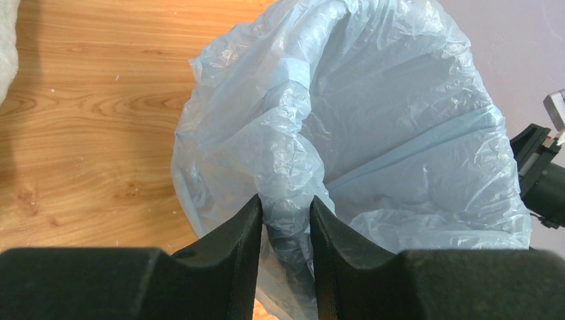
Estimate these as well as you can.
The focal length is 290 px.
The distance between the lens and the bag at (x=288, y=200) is 12.4 centimetres.
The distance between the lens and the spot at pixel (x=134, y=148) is 33.8 centimetres.
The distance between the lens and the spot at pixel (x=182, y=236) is 35.3 centimetres.
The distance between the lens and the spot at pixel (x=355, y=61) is 22.5 centimetres.
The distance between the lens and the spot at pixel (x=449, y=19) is 22.0 centimetres.
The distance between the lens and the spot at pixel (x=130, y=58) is 35.0 centimetres.
